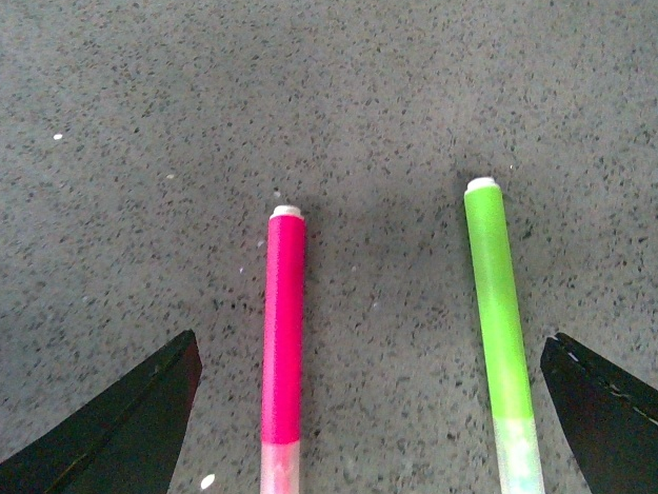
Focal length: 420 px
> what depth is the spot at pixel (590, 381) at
81 mm
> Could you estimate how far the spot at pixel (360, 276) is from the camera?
181 mm
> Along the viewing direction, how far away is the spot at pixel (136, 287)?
190 mm
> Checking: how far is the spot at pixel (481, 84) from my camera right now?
198 mm
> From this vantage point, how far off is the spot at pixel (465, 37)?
205 mm
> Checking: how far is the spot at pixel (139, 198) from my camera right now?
201 mm
